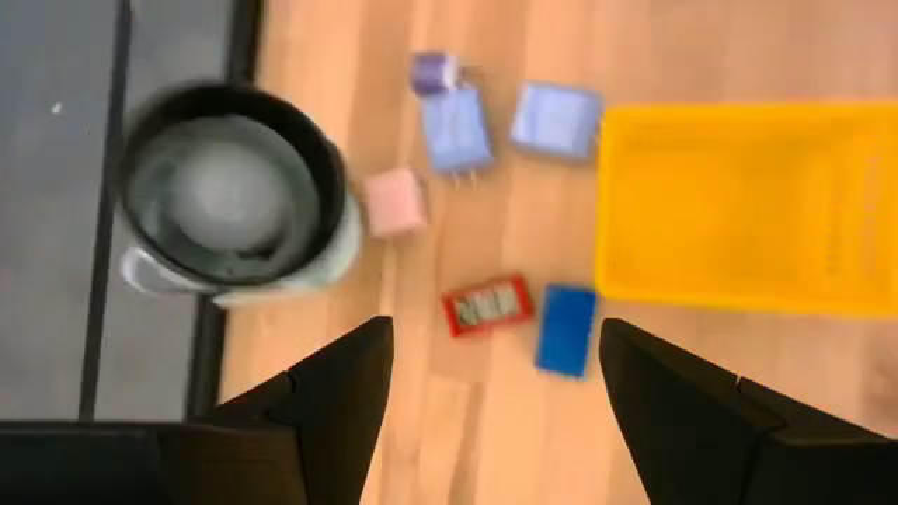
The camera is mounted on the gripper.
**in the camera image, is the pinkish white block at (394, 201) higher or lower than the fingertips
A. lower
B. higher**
B

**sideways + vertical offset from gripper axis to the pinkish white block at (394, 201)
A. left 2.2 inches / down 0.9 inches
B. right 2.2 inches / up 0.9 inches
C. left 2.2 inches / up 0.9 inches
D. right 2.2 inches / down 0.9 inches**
A

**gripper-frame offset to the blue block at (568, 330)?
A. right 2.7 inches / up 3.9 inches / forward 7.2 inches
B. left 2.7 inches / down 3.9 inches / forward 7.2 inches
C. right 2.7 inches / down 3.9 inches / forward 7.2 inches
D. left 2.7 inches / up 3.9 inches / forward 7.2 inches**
C

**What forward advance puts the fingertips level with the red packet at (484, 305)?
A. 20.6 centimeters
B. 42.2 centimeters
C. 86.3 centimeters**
A

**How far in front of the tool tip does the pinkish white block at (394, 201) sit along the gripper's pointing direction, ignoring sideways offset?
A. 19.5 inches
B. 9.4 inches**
B

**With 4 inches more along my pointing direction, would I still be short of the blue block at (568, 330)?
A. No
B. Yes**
B

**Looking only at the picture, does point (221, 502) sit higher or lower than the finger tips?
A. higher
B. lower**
B

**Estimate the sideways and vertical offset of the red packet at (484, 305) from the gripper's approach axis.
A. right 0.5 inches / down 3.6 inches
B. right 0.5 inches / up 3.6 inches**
A

